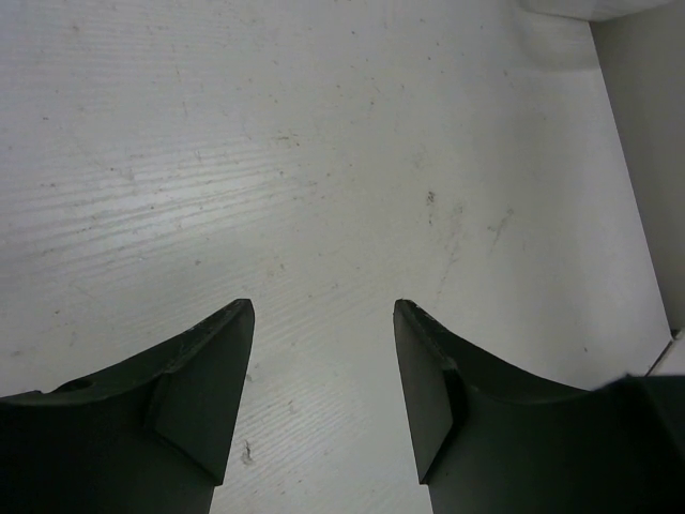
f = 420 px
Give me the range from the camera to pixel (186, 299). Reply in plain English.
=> From where the picture was taken, pixel (186, 299) is about 189 mm away.
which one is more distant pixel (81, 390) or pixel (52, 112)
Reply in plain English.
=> Of pixel (81, 390) and pixel (52, 112), the more remote from the camera is pixel (52, 112).
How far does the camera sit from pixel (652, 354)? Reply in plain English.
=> The estimated depth of pixel (652, 354) from the camera is 495 mm.
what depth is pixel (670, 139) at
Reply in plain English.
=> As far as I can tell, pixel (670, 139) is 517 mm from the camera.
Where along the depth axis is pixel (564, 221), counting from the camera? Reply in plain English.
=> In this image, the depth of pixel (564, 221) is roughly 407 mm.
